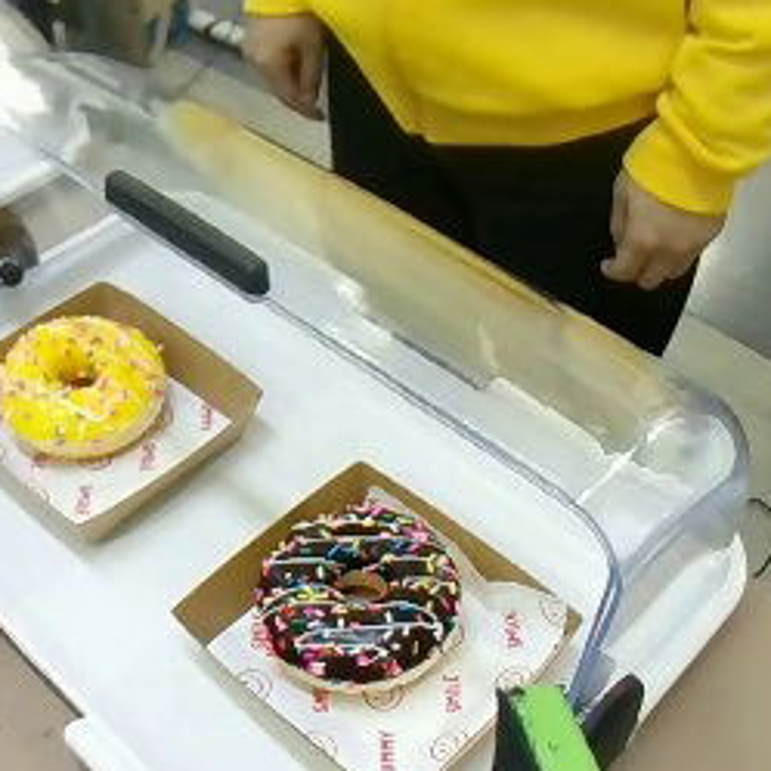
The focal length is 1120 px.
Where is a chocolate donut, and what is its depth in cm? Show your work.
Pixel: (357, 589)
Opposite edges: (267, 630), (454, 564)
Size in pixels = sqrt((454 - 267)^2 + (630 - 564)^2) = 198 px
Real size: about 9.0 cm
Depth = focal length * real size / size in pixels = 1120 * 9.0 / 198 = 50.9 cm
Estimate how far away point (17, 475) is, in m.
0.582
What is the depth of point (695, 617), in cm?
49.3
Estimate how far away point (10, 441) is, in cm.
60.8
